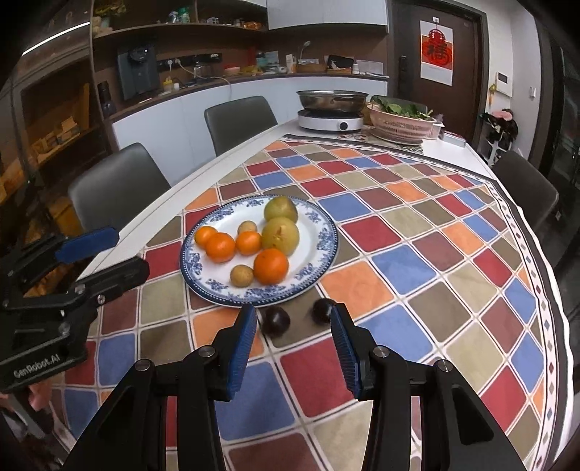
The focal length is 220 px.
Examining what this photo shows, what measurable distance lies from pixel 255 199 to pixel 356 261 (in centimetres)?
20.3

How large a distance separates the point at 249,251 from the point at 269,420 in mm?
198

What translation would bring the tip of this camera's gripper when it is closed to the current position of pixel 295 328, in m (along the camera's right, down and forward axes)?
(0.002, 0.043, 0.088)

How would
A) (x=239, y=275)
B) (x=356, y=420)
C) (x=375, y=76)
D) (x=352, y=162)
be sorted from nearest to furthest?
1. (x=356, y=420)
2. (x=239, y=275)
3. (x=352, y=162)
4. (x=375, y=76)

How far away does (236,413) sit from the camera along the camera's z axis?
0.508 feet

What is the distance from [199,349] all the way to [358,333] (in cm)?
6.8

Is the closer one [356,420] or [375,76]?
[356,420]

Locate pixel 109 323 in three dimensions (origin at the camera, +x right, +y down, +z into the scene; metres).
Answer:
(-0.253, 0.101, 0.217)

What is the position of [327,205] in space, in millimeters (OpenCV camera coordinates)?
(58, -75, 369)

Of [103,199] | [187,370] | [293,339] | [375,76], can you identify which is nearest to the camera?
[187,370]

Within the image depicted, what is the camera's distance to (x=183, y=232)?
0.345m

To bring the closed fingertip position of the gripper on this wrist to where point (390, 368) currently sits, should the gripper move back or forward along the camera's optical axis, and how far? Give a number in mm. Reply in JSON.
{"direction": "back", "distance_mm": 62}

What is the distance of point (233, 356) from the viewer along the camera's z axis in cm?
7.8

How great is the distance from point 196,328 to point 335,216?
25.6 centimetres

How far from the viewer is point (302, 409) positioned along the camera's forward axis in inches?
6.18

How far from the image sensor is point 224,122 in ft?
2.557

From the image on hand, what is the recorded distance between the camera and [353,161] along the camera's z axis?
1.660ft

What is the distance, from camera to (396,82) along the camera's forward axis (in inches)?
58.95

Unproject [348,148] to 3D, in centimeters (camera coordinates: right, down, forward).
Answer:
(15.7, -28.7, 57.6)

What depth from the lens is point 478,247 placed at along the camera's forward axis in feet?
0.906

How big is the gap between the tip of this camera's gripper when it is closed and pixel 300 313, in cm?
10.5

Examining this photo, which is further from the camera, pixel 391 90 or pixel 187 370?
pixel 391 90

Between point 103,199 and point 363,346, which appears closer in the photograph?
point 363,346

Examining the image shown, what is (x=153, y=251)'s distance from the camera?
31.6 cm

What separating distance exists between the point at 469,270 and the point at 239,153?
24.92 inches

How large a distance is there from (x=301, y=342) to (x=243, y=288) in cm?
8.9

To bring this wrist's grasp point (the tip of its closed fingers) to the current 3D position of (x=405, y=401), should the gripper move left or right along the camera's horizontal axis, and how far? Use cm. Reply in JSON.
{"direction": "right", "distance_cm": 3.4}
